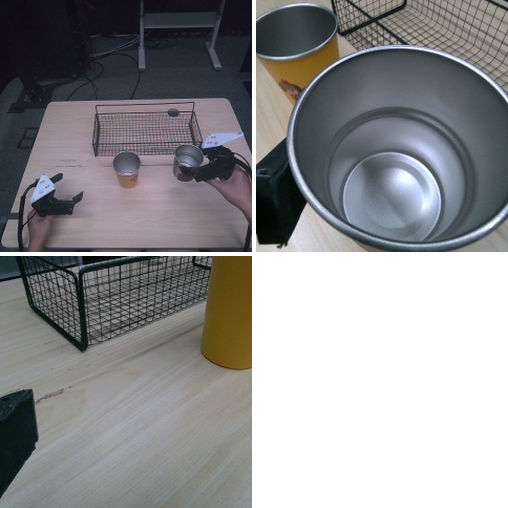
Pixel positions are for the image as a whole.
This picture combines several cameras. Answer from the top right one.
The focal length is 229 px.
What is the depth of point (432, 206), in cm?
11.0
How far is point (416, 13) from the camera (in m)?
0.409
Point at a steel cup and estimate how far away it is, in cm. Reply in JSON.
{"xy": [406, 152], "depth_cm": 12.5}
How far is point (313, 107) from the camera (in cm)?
8.2
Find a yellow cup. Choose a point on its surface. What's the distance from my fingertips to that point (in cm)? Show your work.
Where the fingertips would meet: pixel (394, 139), depth ≈ 11.2 cm
Yellow cup: pixel (292, 47), depth ≈ 25.8 cm
Ahead = object depth - fingertip depth = 25.8 - 11.2 = 14.6 cm
Right of the fingertips ≈ -10.5 cm
Down from the fingertips ≈ -9.5 cm
Straight-line distance = √(ahead² + right² + down²) = √(14.6² + (-10.5)² + (-9.5)²) = 20.3 cm
